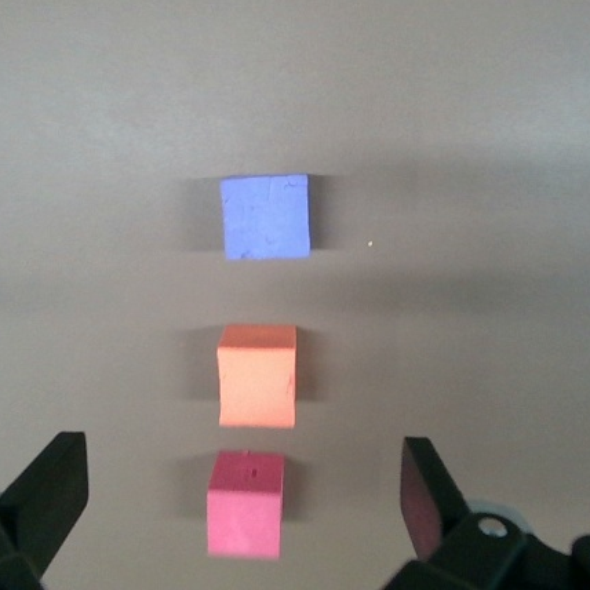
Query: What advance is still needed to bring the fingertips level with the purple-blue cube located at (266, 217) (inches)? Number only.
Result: 8.9
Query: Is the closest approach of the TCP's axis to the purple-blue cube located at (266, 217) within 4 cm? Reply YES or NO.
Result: NO.
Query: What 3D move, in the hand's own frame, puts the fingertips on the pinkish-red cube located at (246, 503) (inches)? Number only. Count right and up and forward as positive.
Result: -0.6, -6.0, 10.0
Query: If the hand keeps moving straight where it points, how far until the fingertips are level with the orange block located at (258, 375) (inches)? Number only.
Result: 9.4
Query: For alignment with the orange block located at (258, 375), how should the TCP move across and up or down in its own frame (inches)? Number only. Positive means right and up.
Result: -0.2, -1.7
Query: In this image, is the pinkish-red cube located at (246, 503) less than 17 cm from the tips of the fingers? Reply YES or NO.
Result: NO.
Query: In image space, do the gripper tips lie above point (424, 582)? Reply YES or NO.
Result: YES.
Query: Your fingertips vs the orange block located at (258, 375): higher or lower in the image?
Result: Lower.
